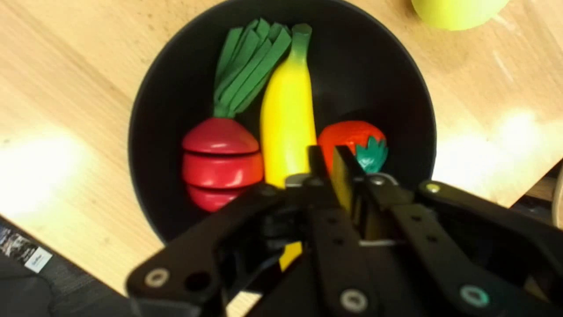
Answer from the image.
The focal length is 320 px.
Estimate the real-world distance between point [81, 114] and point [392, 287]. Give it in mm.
about 223 millimeters

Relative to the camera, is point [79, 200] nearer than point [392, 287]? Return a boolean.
false

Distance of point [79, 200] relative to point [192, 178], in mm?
about 102 millimeters

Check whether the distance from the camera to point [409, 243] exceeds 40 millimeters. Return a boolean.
true

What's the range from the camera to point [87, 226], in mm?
about 238 millimeters

